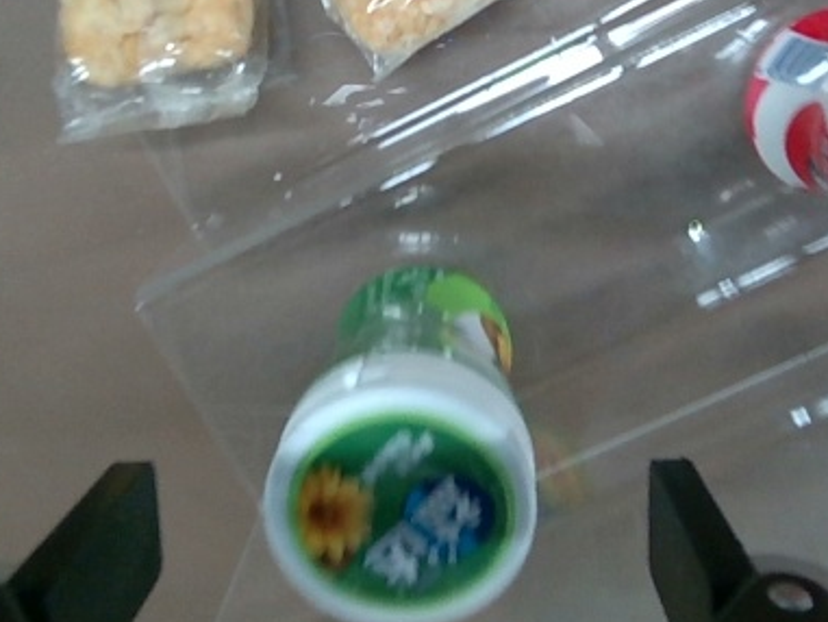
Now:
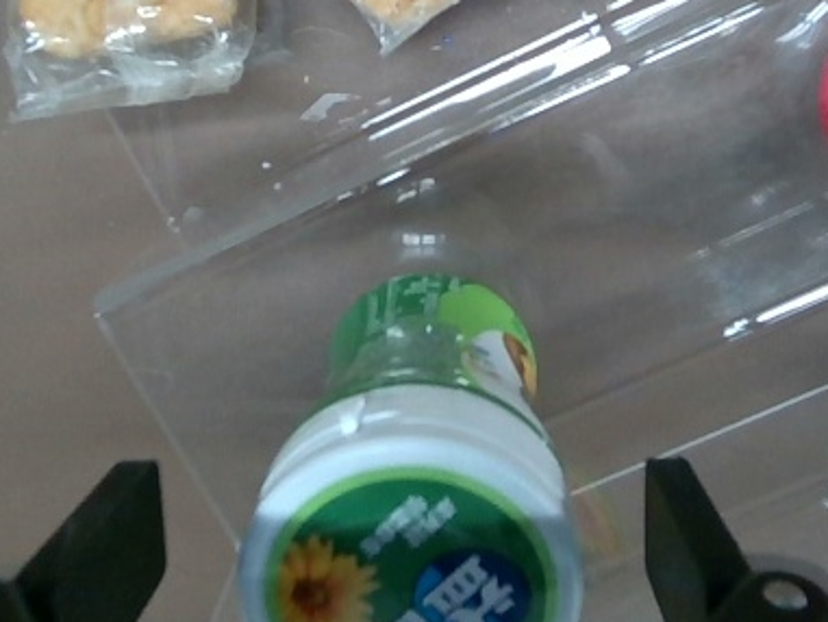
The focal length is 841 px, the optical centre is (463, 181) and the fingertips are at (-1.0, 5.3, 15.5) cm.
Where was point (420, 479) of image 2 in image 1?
[407, 420]
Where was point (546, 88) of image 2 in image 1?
[521, 104]
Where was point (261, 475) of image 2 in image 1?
[280, 428]
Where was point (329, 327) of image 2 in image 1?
[334, 312]
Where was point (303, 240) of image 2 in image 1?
[312, 239]
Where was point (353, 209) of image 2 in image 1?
[354, 213]
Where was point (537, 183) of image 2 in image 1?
[511, 188]
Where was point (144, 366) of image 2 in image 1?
[177, 350]
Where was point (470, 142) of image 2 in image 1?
[455, 153]
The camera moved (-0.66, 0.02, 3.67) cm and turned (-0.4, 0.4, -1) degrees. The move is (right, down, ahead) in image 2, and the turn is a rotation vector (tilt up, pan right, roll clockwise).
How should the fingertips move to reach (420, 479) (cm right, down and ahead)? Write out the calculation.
Same point in image 1: (407, 420)
Lens distortion: small
With the camera's turn undone = (407, 420) rotated by (0.4, -0.4, 1) degrees = (397, 413)
Shift in y = 413 − 479 = -66 px
Pixels from centre = 413 − 181 = 232 px
Depth = (focal length × move down − pixels from centre × move ahead) / shift = (841 × 0.02 − 232 × 3.67) / (-66) = (16.82 − 851.44) / (-66) = -834.62 / (-66) = 12.6 cm
Right of the camera = (x − centre x) × depth / focal length = (420 − 463) × 12.6 / 841 = -0.6 cm
Down from the camera = (y − centre y) × depth / focal length = (479 − 181) × 12.6 / 841 = 4.5 cm
From the fingertips = (right, down, depth) − fingertips = (-0.6, 4.5, 12.6) − (-1.0, 5.3, 15.5) = (0.4, -0.8, -2.9) cm
Would closing now pinch that exact spot? maybe
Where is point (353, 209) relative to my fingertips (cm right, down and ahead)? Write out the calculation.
Same point in image 1: (354, 213)
Lens distortion: small
With the camera's turn undone = (354, 213) rotated by (0.4, -0.4, 1) degrees = (348, 205)
Shift in x = 348 − 353 = -5 px, too small to triangulate
Depth ≈ 22.9 cm
Right of the camera = (x − centre x) × depth / focal length = (353 − 463) × 22.9 / 841 = -3.0 cm
Down from the camera = (y − centre y) × depth / focal length = (209 − 181) × 22.9 / 841 = 0.8 cm
From the fingertips = (right, down, depth) − fingertips = (-3.0, 0.8, 22.9) − (-1.0, 5.3, 15.5) = (-2.0, -4.5, 7.4) cm
Would closing now pinch that exact spot? no
